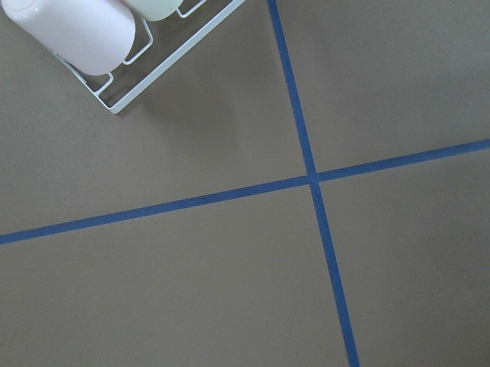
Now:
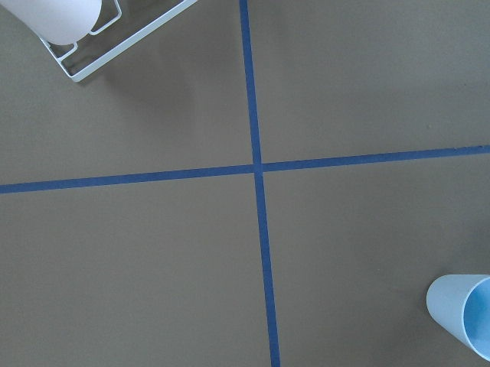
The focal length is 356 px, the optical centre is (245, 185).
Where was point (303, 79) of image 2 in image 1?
[349, 78]
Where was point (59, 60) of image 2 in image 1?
[96, 94]
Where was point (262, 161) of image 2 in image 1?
[317, 171]
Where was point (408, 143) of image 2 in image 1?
[477, 131]
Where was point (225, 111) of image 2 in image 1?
[270, 123]
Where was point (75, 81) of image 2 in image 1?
[114, 113]
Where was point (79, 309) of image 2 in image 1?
[139, 351]
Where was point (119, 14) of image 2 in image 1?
[150, 40]
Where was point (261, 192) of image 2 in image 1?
[320, 204]
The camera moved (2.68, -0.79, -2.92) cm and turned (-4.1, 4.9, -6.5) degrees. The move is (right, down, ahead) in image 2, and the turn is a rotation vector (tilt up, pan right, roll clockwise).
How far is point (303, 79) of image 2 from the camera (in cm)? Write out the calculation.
In image 1: (349, 78)
Lens distortion: small
Without the rotation = (349, 78) rotated by (4.1, -4.9, 6.5) degrees = (332, 63)
Shift in x = 332 - 303 = 29 px
Pixels from centre = 332 - 245 = 87 px
Depth = (focal length * move right - pixels from centre * move ahead) / shift = (356 * 2.68 - 87 * (-2.92)) / 29 = (954.08 - (-254.04)) / 29 = 1208.12 / 29 = 41.7 cm
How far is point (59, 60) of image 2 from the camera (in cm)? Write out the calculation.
In image 1: (96, 94)
Lens distortion: small
Without the rotation = (96, 94) rotated by (4.1, -4.9, 6.5) degrees = (69, 43)
Shift in y = 43 - 60 = -17 px
Pixels from centre = 43 - 185 = -142 px
Depth = (focal length * move down - pixels from centre * move ahead) / shift = (356 * (-0.79) - (-142) * (-2.92)) / (-17) = (-281.24 - 414.64) / (-17) = -695.88 / (-17) = 40.9 cm
